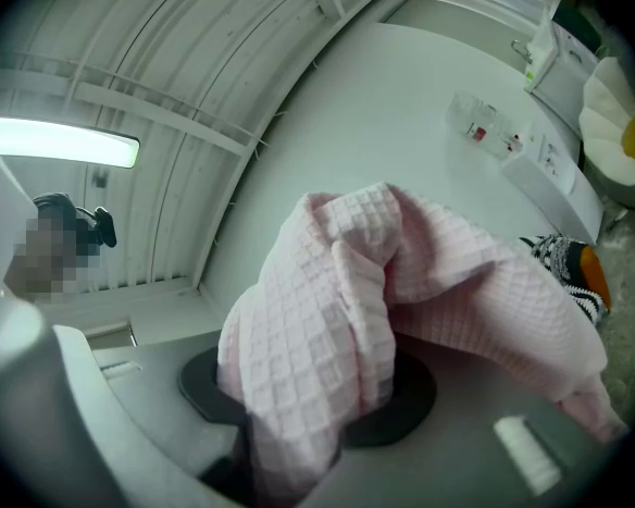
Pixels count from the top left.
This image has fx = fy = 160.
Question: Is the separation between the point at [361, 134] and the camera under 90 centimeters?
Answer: no

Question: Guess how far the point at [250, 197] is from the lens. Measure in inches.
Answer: I'd estimate 80.7 inches.

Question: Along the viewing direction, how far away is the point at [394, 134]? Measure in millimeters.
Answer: It's roughly 1119 millimeters from the lens.

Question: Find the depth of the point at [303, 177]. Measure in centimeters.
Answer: 161.0 centimeters or so.

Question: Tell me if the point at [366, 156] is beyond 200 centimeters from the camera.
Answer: no

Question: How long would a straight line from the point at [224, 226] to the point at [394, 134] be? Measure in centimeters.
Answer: Looks like 260.3 centimeters.

